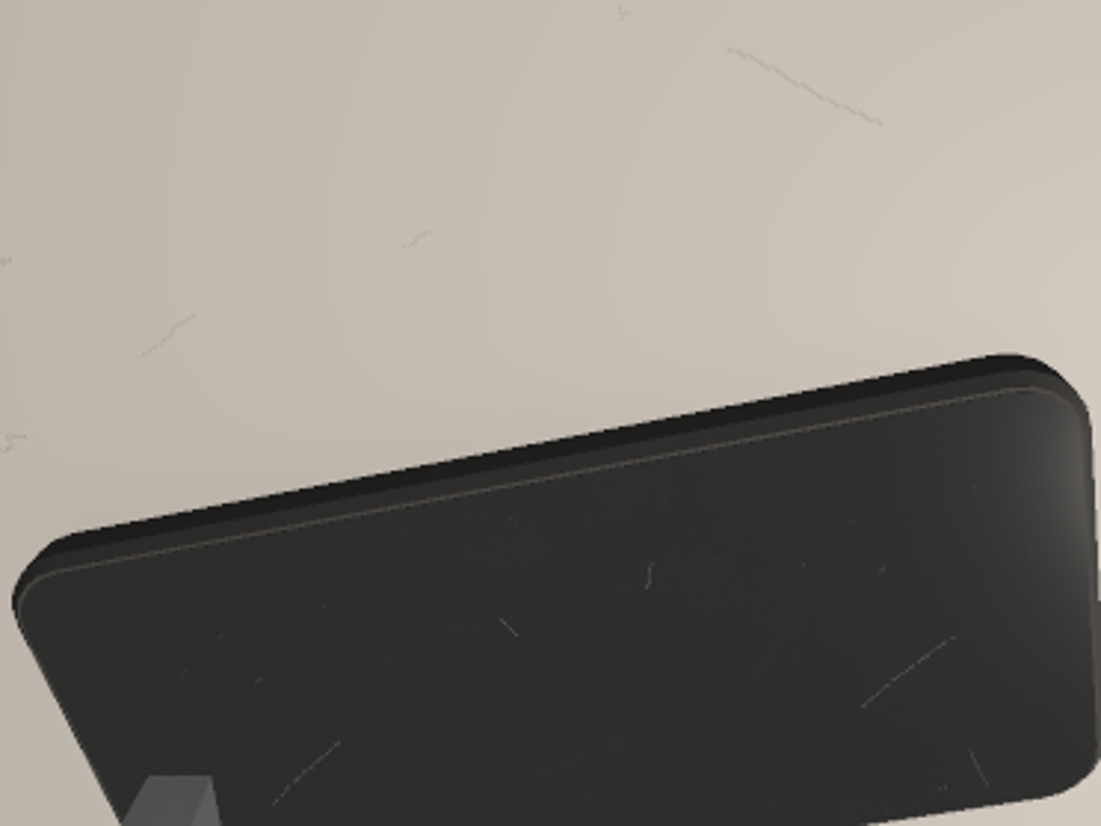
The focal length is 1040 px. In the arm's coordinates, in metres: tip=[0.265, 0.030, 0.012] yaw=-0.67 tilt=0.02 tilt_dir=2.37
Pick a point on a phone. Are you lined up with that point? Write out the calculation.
Phone: at (608, 638)
Spot straight below the gripper: (662, 661)
Offset right in the image ≈ -0.007 m
Offset up in the image ≈ 0.004 m
Image right, in the arm's axes = (cos(yaw), sin(yaw)) = (cos(-0.67), sin(-0.67)) = (0.784, -0.621)
Image up, in the arm's axes = (-sin(yaw), cos(yaw)) = (0.621, 0.784)
Move = offset right × image right + offset up × image up = -0.007 × (0.784, -0.621) + 0.004 × (0.621, 0.784) = (-0.003, 0.007) m
Goal = tip + move = (0.265, 0.030) + (-0.003, 0.007) = (0.262, 0.037) m
Length of the move = √((-0.003)² + 0.007²) = 0.008 m
Lined up (within 0.02 m)? 0.008 < 0.02, so yes
